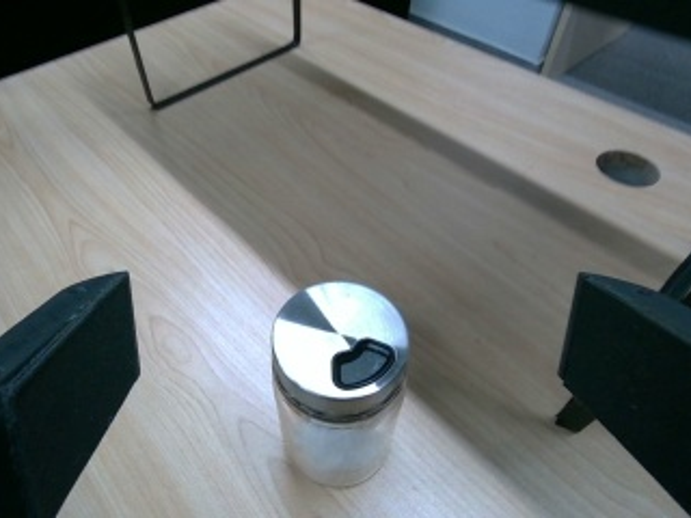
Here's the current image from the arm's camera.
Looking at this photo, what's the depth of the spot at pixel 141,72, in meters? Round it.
About 0.43 m
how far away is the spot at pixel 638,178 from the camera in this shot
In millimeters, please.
About 421 mm
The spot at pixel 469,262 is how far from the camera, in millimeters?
About 352 mm
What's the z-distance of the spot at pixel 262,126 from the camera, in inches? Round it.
About 18 in
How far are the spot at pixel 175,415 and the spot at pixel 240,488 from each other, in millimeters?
About 57 mm
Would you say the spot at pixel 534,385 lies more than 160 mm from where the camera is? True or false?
True
